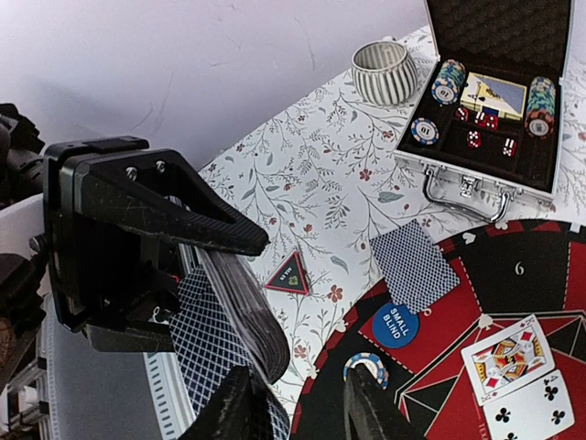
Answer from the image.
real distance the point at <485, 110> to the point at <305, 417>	433 millimetres
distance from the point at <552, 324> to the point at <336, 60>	590 millimetres
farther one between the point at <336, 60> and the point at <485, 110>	the point at <336, 60>
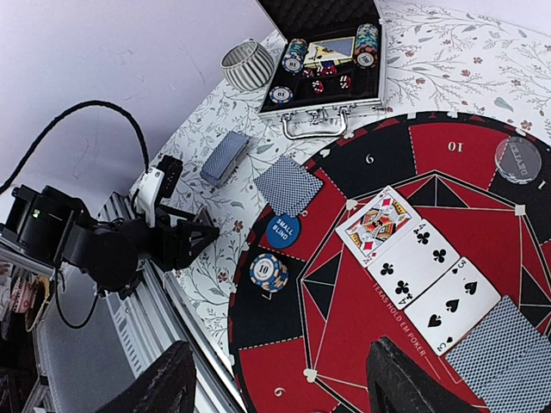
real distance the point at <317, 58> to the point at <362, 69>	87 millimetres
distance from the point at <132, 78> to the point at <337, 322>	643 millimetres
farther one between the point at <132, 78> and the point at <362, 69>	the point at <132, 78>
